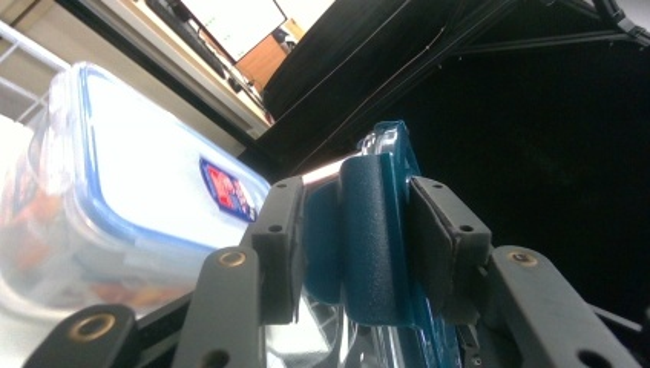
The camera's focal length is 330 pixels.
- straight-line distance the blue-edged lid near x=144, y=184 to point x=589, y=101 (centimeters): 143
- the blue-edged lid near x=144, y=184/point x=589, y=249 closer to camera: blue-edged lid near x=144, y=184
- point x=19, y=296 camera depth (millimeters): 139
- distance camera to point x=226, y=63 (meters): 1.66
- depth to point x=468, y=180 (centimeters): 122
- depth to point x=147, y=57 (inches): 35
